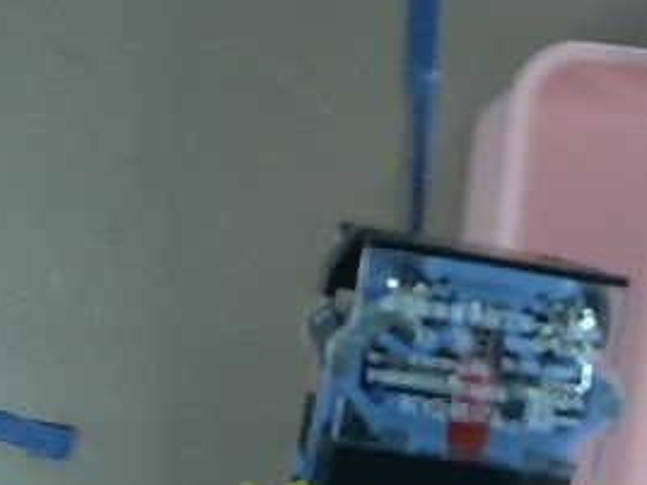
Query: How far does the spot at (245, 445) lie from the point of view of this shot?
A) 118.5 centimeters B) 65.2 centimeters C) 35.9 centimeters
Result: C) 35.9 centimeters
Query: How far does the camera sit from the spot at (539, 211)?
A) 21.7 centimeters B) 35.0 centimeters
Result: B) 35.0 centimeters
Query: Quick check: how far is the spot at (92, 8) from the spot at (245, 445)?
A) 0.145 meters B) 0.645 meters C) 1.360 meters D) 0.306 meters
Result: A) 0.145 meters
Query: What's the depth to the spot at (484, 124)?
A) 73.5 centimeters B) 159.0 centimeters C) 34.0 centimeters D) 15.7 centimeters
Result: C) 34.0 centimeters
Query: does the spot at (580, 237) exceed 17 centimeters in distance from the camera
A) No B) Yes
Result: B) Yes
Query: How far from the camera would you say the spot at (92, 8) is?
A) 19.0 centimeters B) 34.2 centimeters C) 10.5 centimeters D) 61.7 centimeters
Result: B) 34.2 centimeters
